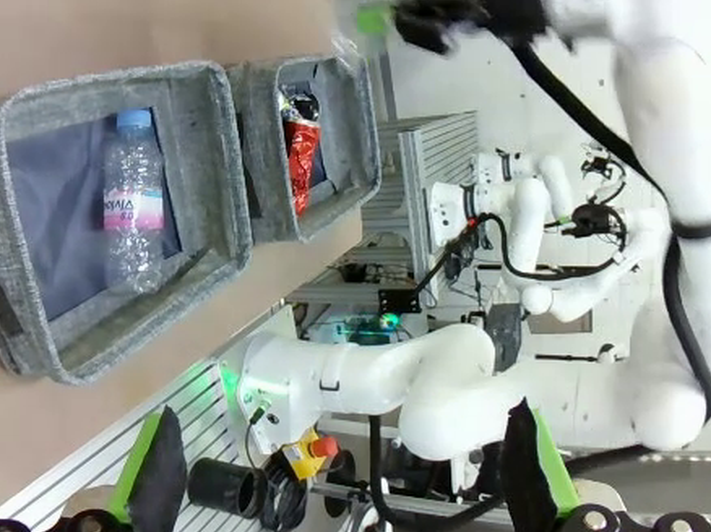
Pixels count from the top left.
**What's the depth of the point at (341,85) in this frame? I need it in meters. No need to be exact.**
0.89

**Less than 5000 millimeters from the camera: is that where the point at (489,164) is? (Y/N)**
Y

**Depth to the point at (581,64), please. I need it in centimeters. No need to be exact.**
289

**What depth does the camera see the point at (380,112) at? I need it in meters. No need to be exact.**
3.44

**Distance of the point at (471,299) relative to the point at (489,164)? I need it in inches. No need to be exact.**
23

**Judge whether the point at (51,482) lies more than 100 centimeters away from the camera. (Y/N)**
N

